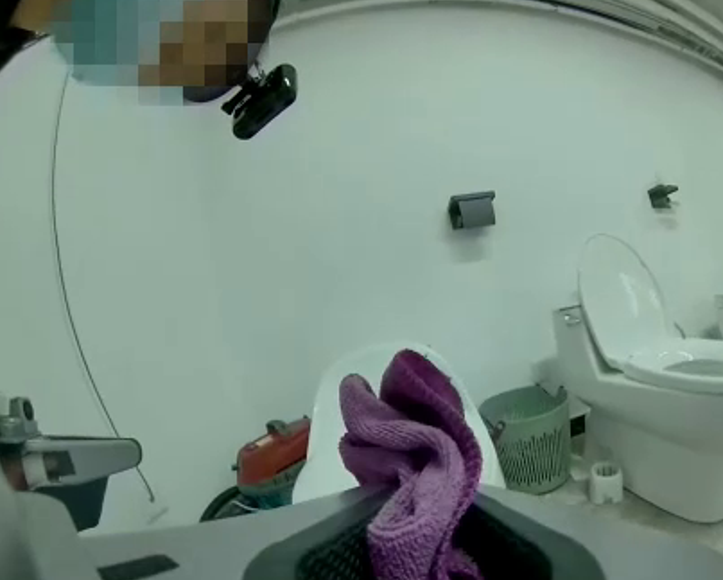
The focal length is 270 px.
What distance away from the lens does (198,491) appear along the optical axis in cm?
68.5

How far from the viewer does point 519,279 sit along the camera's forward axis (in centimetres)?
99.7

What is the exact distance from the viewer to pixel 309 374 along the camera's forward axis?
1.097m

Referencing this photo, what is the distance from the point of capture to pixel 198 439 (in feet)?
2.608

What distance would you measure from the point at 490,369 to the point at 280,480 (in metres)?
0.853

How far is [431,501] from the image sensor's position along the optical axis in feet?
0.206

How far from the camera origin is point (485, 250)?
1.038 metres

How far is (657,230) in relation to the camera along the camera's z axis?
2.943 ft

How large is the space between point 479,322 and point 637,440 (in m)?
0.702

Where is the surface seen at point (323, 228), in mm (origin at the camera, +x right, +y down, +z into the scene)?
(-158, -253, 1164)

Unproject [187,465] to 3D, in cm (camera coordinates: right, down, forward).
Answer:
(-57.6, 50.8, 70.1)

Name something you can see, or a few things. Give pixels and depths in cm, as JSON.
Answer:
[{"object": "green basket", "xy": [531, 437], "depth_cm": 62.1}, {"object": "toilet", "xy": [322, 417], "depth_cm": 66.5}, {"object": "cloth", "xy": [413, 532], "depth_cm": 5.4}]

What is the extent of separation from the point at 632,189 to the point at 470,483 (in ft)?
5.547

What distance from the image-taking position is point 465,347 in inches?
39.36

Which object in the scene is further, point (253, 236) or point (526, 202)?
point (253, 236)

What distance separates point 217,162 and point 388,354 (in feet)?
4.178

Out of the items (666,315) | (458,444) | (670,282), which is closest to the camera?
(458,444)

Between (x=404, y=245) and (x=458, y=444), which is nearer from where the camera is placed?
(x=458, y=444)
